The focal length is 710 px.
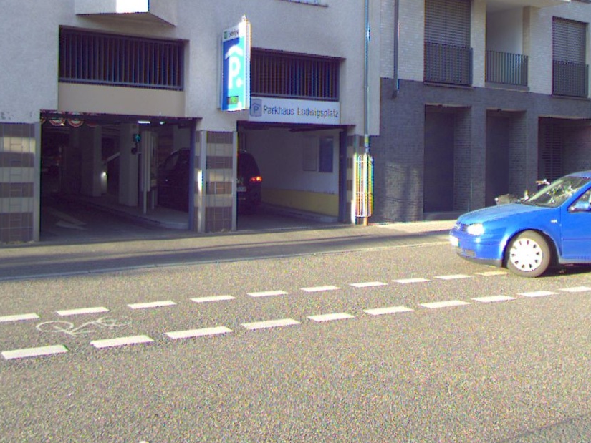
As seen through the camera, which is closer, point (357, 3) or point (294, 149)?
point (357, 3)

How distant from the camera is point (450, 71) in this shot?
18.2 m

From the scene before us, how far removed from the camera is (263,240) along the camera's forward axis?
12.9 meters

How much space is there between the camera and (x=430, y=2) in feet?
58.3

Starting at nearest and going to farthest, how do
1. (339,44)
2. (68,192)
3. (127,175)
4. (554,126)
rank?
(339,44) → (127,175) → (68,192) → (554,126)

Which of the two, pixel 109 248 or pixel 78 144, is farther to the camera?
pixel 78 144

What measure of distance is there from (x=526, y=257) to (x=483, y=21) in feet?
42.8

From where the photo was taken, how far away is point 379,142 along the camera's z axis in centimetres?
1696

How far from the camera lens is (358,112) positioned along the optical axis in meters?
16.5

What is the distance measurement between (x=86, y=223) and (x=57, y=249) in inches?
129

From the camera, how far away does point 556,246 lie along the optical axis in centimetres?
961

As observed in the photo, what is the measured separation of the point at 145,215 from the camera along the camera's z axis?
15840mm

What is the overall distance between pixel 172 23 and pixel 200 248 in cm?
461

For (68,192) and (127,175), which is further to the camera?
(68,192)

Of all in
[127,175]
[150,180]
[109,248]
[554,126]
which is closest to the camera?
[109,248]

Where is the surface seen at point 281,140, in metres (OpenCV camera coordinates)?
(-0.38, -2.16, 19.38)

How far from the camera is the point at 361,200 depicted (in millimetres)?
16528

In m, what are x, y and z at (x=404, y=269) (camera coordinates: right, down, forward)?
(1.49, 0.62, 9.76)

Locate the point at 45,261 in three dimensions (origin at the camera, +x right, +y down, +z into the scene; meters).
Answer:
(-3.63, 0.55, 10.33)

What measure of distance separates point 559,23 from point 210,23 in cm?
1174

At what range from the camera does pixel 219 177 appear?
1452cm

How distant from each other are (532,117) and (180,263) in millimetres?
13352

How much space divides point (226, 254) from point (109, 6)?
489cm
